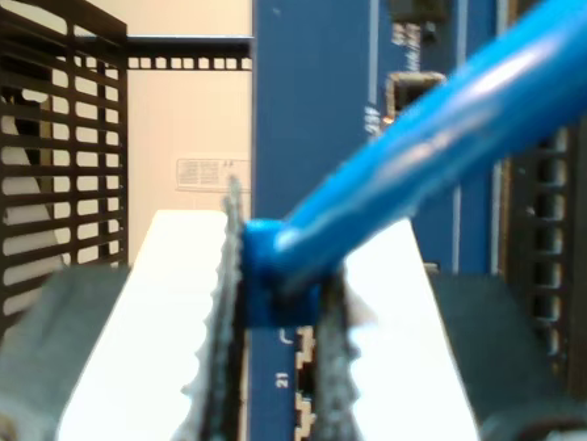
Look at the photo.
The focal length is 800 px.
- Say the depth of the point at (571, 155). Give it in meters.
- 0.132 meters
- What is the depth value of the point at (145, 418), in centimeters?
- 7.0 centimeters
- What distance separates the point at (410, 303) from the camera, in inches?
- 3.5 inches
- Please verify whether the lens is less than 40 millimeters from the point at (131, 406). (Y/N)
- N
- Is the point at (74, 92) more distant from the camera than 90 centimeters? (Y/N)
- N
